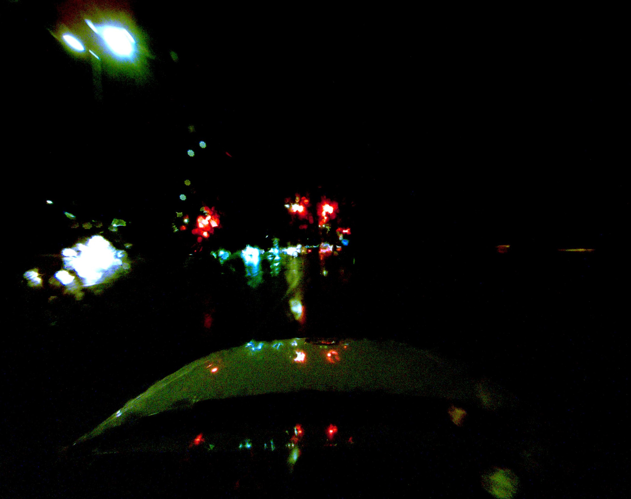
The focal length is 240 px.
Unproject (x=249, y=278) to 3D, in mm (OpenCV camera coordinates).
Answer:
(-3552, 1498, 11911)

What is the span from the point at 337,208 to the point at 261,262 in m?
16.3

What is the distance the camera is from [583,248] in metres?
2.82

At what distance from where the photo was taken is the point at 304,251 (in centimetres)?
4028

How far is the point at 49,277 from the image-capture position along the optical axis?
12.6 metres

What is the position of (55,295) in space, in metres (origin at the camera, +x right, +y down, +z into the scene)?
(-7.95, 1.40, 7.11)

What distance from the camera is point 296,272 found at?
14518 mm

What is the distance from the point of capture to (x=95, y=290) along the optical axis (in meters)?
8.11

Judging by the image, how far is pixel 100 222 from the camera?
8785 millimetres

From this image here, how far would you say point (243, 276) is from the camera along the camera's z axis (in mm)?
12678

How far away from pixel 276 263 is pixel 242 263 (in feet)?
53.9

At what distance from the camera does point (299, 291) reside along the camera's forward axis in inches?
320

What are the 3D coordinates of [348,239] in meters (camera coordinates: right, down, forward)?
(3.48, -1.05, 28.68)

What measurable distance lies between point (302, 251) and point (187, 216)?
2347 cm

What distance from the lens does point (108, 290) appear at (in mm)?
8187
